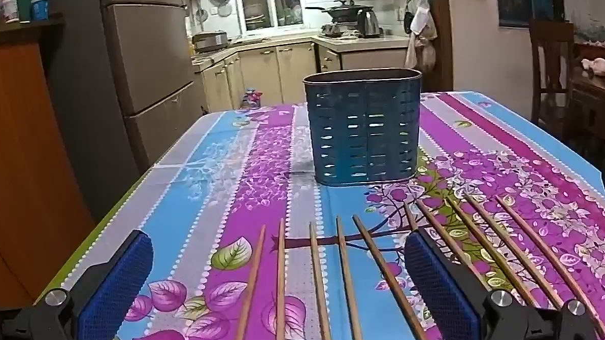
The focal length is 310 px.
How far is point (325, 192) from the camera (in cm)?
40.8
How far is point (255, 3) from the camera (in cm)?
346.9
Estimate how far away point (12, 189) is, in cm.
60.1
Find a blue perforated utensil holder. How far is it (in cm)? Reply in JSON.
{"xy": [363, 114], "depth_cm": 37.5}
